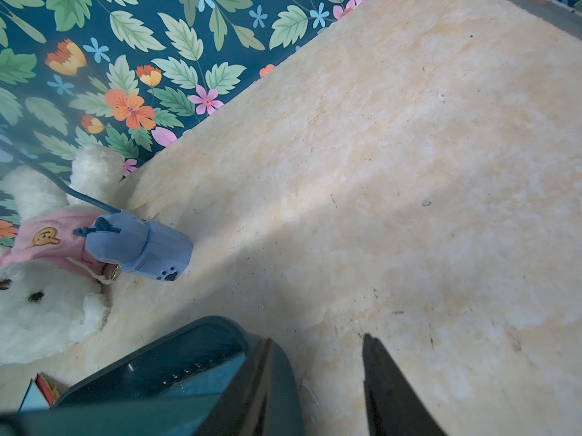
A string stretched from the small blue plastic toy near (138, 245) to the spot at (319, 247) would measure 200 mm.
The distance of the spot at (359, 270) from the spot at (547, 328) is about 119 mm.
Between the spot at (525, 240) and the small blue plastic toy near (138, 245), the lens is nearest to the spot at (525, 240).
The distance from the camera to the spot at (119, 122) is 496 mm.
The depth offset of the spot at (511, 87) relative to the spot at (547, 328) is 66 mm.
From where the picture was taken, the spot at (359, 270) is about 207 mm away.
The spot at (319, 247) lies at roughly 236 mm from the camera.
